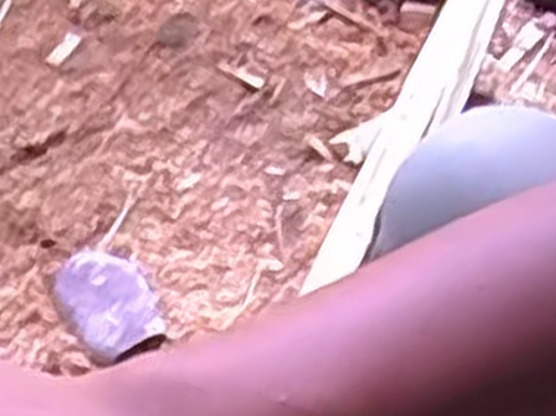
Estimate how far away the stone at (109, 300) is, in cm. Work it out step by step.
Endpoints: (77, 252), (139, 354)
Actual size ≈ 9.5 cm
Size in pixels = √((139 - 77)² + (354 - 252)²) = 119 px
Focal length ≈ 1150 px
Depth = focal length · actual size / size in pixels = 1150 · 9.5 / 119 = 91.8 cm
